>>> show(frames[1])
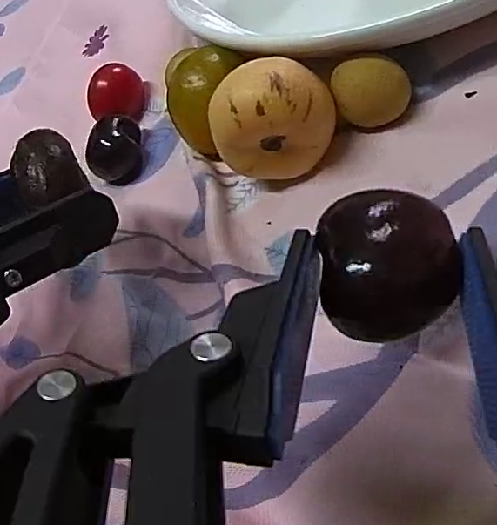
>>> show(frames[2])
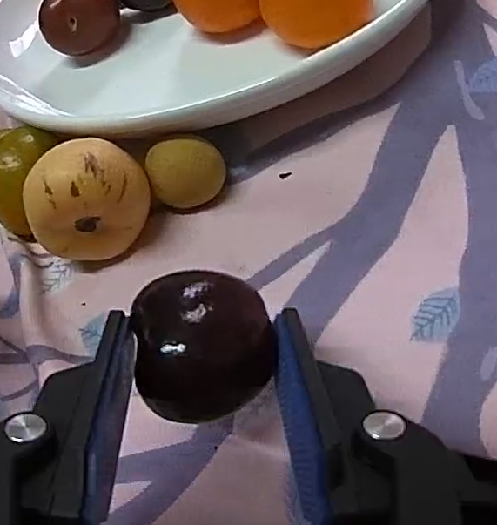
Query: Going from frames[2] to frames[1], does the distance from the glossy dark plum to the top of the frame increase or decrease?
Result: decrease
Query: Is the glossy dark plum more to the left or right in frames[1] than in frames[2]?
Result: right
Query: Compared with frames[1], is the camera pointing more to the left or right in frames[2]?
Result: right
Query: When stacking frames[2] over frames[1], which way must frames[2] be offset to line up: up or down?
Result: up
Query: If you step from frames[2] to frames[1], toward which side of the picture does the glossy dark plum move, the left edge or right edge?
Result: right edge
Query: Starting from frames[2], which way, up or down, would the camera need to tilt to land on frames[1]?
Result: down
